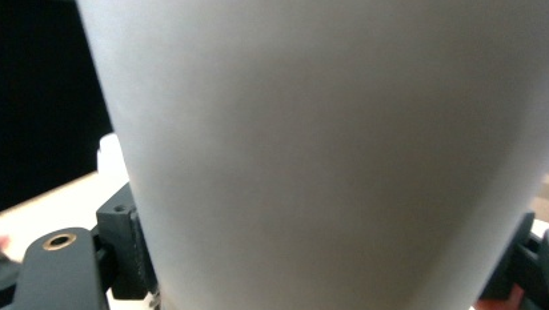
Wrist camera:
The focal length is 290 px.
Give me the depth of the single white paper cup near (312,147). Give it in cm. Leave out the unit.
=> 4.5
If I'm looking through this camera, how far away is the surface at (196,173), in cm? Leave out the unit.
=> 5.1
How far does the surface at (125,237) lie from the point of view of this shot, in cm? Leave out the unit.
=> 7.0
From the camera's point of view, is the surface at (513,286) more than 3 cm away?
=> yes
